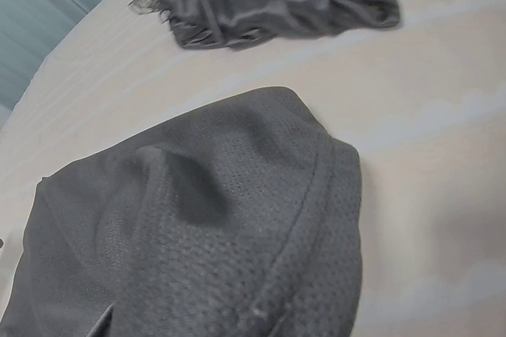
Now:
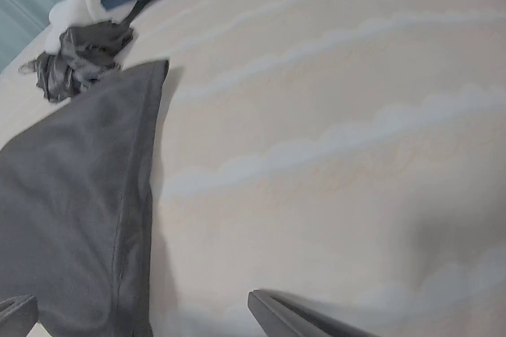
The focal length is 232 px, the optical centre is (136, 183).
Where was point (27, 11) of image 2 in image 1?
out of view
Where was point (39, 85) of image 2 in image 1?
[184, 22]
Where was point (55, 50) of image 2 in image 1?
out of view
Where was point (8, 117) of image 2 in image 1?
[88, 92]
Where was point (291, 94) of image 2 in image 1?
out of view
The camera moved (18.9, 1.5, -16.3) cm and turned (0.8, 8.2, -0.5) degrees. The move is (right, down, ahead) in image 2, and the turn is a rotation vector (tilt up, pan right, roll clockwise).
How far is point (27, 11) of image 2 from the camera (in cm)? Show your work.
Match in image 1: out of view, so can't triangulate
Depth by eye ≈ 136.4 cm
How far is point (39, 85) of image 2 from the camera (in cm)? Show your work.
Match in image 1: (184, 22)
Lens distortion: too large to triangulate
Depth by eye ≈ 36.8 cm
